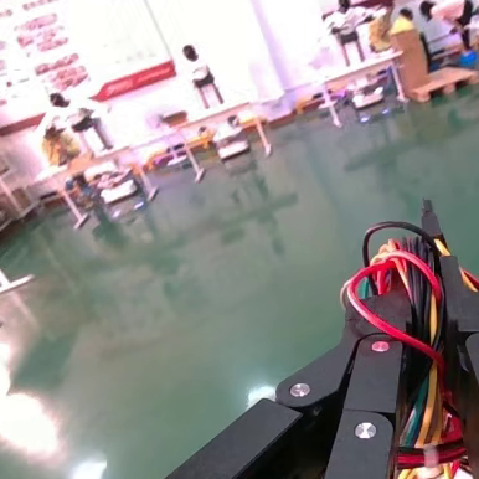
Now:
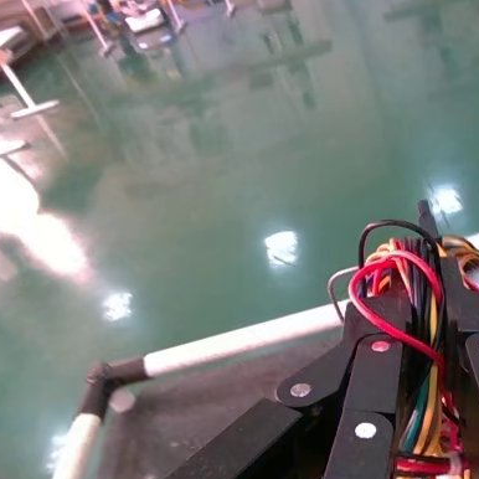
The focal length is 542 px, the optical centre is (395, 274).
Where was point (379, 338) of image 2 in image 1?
on the gripper
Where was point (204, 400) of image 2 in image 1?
out of view
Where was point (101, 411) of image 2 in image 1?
out of view
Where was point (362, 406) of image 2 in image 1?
on the gripper
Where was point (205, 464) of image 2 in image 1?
on the gripper
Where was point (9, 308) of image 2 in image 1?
out of view
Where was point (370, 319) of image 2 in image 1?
on the gripper
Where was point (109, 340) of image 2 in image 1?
out of view
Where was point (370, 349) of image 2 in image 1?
on the gripper
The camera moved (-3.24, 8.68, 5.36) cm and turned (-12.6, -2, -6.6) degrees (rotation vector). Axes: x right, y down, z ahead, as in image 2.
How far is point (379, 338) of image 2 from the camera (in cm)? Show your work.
In image 1: it moves with the camera, so can't triangulate
Estimated depth ≈ 13.1 cm
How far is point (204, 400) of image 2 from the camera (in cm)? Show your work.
In image 1: out of view, so can't triangulate
Estimated depth ≈ 65.4 cm
